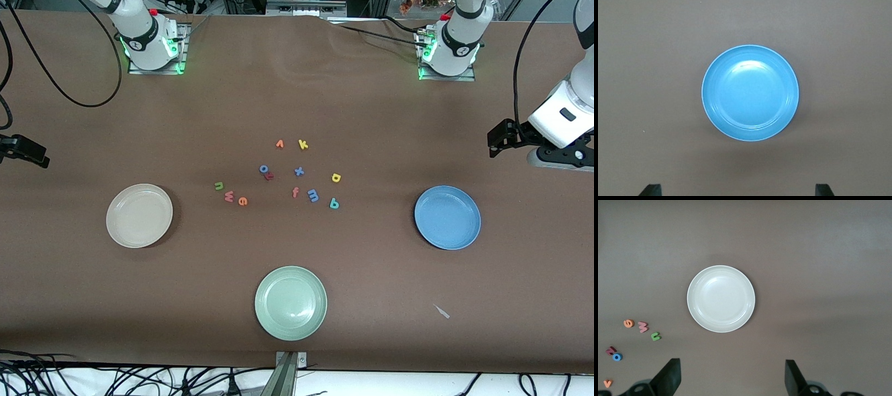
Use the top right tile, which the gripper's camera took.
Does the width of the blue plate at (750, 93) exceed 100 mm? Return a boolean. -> True
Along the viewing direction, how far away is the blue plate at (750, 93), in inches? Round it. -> About 22 in.
